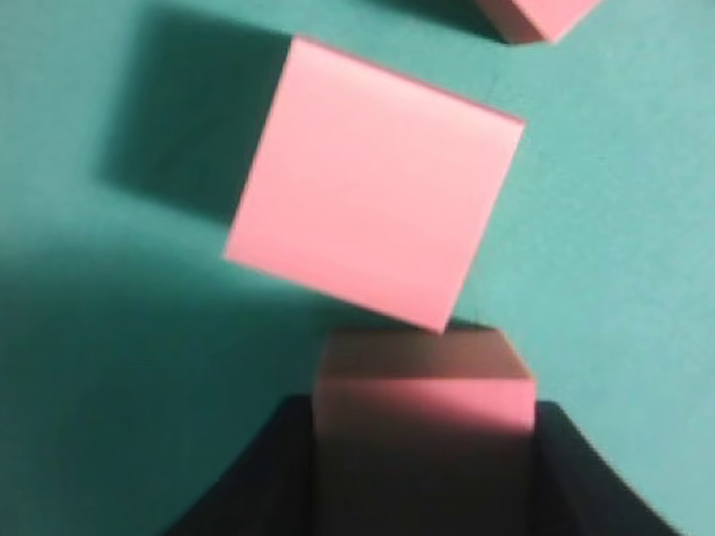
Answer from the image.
Input: Is the width of the loose cube at (374, 181) above 0.6 inches?
Output: Yes.
Input: what depth is the loose cube at (374, 181) at
A rough figure will do.
Output: 4 inches.
Input: At what distance from the camera does the held cube at (420, 459) appear? A rough figure will do.
Output: 4 inches.
